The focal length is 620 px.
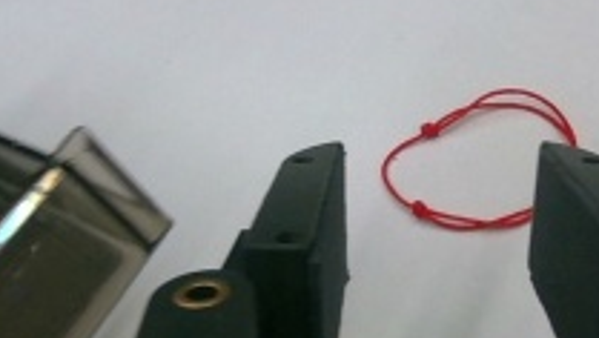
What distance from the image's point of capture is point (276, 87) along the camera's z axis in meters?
0.244

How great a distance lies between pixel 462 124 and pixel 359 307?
0.071 meters

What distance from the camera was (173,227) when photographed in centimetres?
21.8

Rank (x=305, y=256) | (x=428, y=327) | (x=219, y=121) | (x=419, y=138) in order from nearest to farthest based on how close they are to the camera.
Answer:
(x=305, y=256) < (x=428, y=327) < (x=419, y=138) < (x=219, y=121)

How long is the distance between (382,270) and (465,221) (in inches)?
1.12

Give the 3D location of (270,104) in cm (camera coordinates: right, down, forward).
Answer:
(-1.0, -2.4, 23.9)

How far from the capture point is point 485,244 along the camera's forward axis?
171 mm

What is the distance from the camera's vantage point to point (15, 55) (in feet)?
1.058

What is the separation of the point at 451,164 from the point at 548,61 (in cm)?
5.2

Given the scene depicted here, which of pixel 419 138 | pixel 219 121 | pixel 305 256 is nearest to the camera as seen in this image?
pixel 305 256

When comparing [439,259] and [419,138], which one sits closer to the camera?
[439,259]

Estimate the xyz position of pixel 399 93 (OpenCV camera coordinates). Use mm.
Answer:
(36, -27, 219)

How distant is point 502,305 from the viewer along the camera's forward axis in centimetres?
15.9

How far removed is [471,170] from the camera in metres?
0.189

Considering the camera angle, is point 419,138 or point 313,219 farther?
point 419,138

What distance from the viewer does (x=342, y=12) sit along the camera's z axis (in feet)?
0.845

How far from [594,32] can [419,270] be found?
106 millimetres

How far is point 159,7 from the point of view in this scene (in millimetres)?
306

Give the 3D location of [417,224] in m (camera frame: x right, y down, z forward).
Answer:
(0.036, 0.017, 0.184)

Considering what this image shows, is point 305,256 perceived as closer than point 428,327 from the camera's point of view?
Yes

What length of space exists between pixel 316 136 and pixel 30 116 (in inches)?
5.41

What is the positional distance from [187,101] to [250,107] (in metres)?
0.030

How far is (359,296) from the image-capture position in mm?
177
